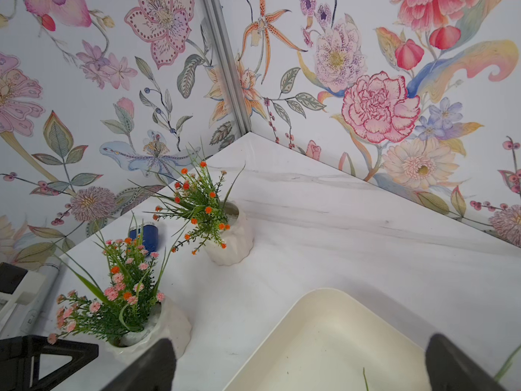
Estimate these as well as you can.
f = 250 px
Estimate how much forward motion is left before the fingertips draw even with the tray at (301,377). 14.8 cm
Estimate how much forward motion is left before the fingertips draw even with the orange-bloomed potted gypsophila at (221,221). 28.4 cm
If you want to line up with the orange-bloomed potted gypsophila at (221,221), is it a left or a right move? Left
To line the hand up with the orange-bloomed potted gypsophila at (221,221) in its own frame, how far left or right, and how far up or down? 12.1 cm left / 9.7 cm down
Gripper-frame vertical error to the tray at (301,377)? 24.5 cm down
